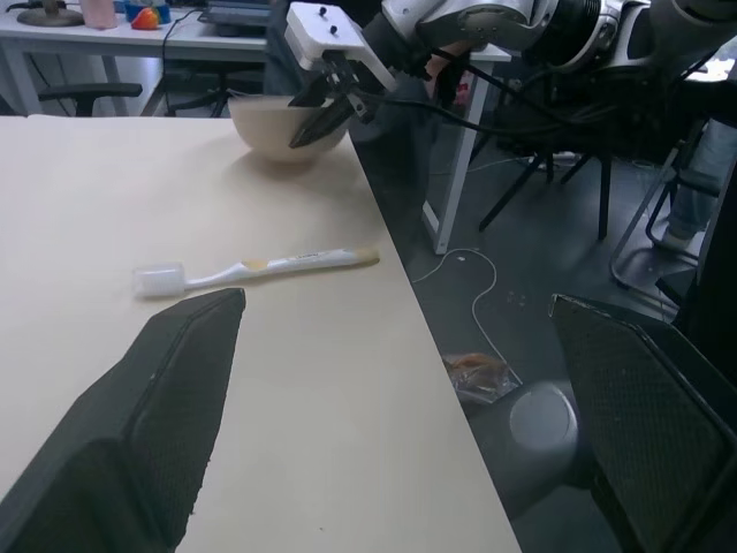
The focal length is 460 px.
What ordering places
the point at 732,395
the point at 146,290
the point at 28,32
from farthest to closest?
the point at 28,32 → the point at 146,290 → the point at 732,395

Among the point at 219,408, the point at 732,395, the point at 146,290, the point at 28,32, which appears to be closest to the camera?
the point at 732,395

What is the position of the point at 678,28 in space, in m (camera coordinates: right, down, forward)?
(0.216, -0.175, 0.313)

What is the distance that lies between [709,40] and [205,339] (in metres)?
0.391

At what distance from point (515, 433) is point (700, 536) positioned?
1.198ft

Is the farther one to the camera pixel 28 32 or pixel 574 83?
pixel 28 32

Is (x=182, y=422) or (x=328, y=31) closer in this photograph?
(x=182, y=422)

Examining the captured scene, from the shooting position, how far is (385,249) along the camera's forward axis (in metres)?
0.399

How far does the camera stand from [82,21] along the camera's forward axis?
109.8 centimetres

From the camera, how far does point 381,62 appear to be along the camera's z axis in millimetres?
367

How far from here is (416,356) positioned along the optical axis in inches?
12.01

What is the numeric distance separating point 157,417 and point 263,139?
437mm

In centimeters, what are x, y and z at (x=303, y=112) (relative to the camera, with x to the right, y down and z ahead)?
(-6.3, -16.0, 43.7)

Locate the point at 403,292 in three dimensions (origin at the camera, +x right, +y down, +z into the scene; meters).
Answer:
(0.027, 0.011, 0.357)

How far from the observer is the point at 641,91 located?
14.42 inches

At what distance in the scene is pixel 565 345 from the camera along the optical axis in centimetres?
9.8

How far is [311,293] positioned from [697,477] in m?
0.299

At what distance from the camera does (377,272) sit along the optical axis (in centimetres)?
37.3

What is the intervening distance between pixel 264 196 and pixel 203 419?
403mm

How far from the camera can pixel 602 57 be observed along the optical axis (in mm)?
366

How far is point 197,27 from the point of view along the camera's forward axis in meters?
1.176

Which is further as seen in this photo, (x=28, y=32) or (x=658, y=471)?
(x=28, y=32)

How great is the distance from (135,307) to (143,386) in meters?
0.290
